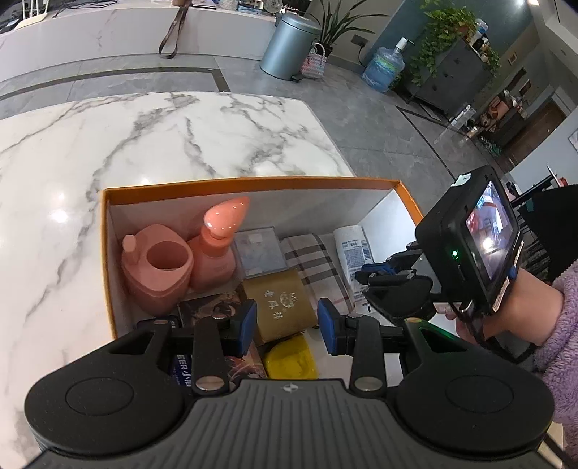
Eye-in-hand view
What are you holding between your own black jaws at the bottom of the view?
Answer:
Nothing
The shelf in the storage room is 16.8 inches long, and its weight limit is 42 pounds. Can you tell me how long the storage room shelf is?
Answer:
The storage room shelf is 16.8 inches long.
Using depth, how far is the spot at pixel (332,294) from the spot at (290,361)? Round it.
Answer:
It's about 9cm.
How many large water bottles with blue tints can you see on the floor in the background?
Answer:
One
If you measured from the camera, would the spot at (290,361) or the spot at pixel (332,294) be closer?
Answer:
Should be the spot at (290,361).
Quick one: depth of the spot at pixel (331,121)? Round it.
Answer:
The spot at pixel (331,121) sits about 134cm away.
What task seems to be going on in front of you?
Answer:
Small items are being put into or taken out of an open box on a table.
